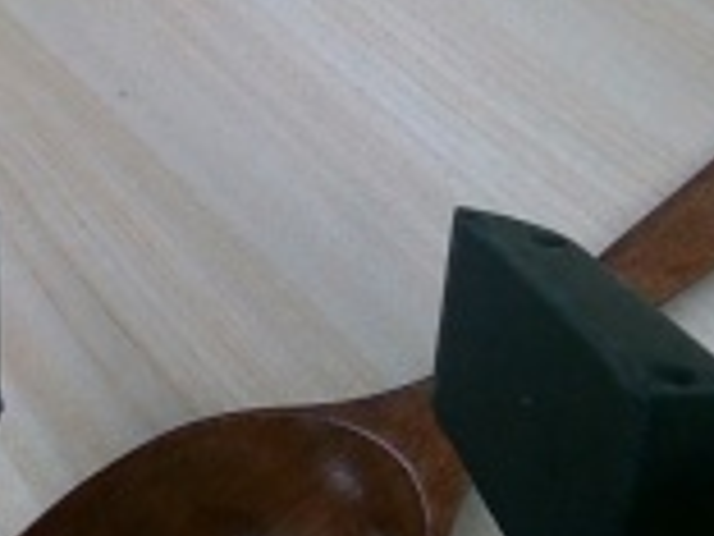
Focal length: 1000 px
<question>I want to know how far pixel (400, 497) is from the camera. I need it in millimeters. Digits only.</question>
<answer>125</answer>
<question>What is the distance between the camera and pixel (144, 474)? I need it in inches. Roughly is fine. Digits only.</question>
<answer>5</answer>
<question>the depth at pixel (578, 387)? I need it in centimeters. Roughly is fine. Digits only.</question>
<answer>8</answer>
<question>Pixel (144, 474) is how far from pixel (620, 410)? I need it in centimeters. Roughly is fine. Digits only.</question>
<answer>7</answer>
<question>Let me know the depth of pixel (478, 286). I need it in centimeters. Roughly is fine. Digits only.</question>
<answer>9</answer>
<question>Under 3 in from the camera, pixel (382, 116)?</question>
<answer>No</answer>
